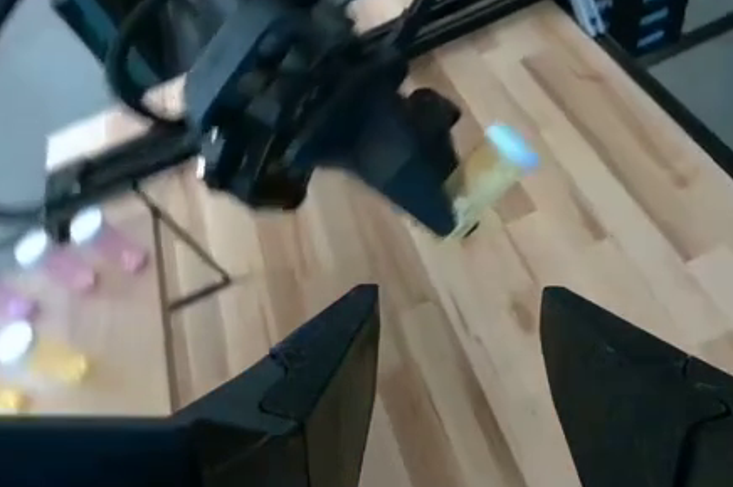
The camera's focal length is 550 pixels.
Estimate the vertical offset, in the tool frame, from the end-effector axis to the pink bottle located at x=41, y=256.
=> Move the gripper 0.114 metres down.
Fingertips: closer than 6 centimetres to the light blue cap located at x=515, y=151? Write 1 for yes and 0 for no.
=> 0
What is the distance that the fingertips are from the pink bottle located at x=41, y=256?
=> 0.431 metres in a straight line.
